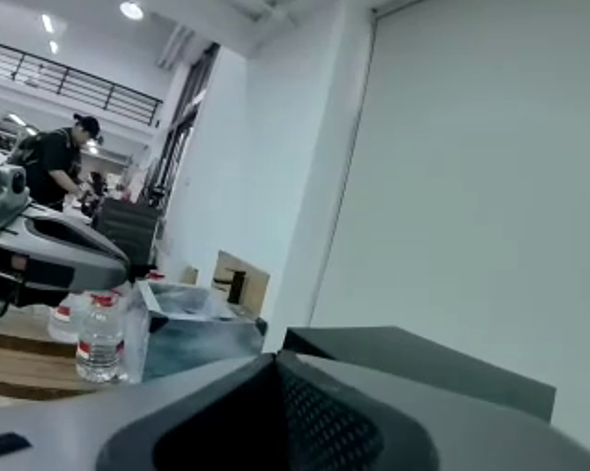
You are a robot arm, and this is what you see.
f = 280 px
> Tell me how far into the scene the spot at (167, 372) sits, measured from the camera.
Somewhere near 94.1 centimeters.
> How far away does the spot at (285, 226) sit from the point where this was shot?
About 125.5 centimeters.
> Estimate how far from the lens the spot at (455, 159) is.
Somewhere near 89.8 centimeters.
> Measure the spot at (455, 26) to the spot at (387, 130), straight line.
Looks like 55.6 centimeters.
> What's the depth to the spot at (309, 157)?
It's about 121.5 centimeters away.
> The spot at (89, 43) is how far from the camera?
Maybe 456.3 centimeters.
> Measure the spot at (89, 43) to the spot at (167, 372), straight line.
They're about 731.9 centimeters apart.
> So how far away from us is the spot at (387, 130) in this picture?
It's about 115.6 centimeters away.
